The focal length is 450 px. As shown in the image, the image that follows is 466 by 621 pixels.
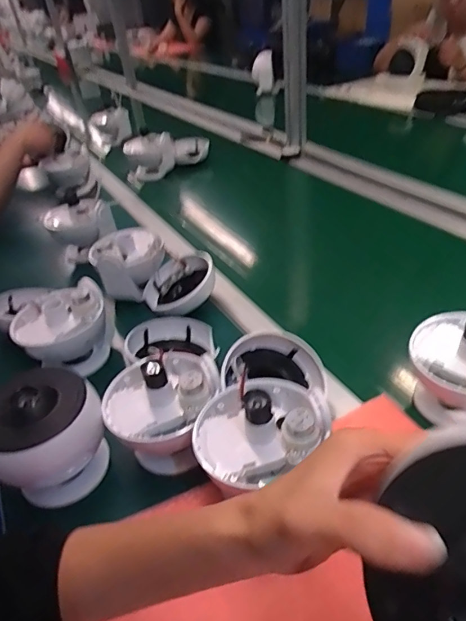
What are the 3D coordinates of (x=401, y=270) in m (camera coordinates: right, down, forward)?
(0.496, -0.116, 1.322)

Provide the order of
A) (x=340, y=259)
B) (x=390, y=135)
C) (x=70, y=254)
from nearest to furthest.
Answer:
(x=70, y=254) < (x=340, y=259) < (x=390, y=135)

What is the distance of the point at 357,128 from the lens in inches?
71.41

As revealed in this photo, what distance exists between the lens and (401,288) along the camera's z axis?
4.368 ft

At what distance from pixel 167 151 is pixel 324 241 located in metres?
0.505

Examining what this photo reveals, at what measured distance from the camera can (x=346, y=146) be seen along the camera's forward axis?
186.8cm

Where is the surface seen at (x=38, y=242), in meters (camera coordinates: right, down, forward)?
(-0.460, -0.158, 1.087)

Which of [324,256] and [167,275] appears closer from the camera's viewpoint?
[167,275]

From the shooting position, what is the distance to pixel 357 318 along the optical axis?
4.541 ft

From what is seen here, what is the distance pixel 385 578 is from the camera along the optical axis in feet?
0.524

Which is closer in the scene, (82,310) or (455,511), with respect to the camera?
(455,511)

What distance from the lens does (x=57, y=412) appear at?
41.2cm

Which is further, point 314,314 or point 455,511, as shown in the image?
point 314,314

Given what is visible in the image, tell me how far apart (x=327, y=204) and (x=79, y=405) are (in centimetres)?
102.8

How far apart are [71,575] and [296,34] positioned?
1.157 metres

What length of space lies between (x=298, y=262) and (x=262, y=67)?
88.4 cm

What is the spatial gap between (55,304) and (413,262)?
1049 millimetres

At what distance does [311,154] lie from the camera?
4.021 feet

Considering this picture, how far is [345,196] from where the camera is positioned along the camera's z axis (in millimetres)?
1254

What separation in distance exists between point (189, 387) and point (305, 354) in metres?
0.149

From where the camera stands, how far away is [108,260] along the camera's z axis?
0.694 metres

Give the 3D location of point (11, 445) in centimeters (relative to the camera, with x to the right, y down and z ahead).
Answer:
(-19.2, 11.8, 38.5)

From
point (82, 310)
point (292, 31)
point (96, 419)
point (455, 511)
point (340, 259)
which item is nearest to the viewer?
point (455, 511)
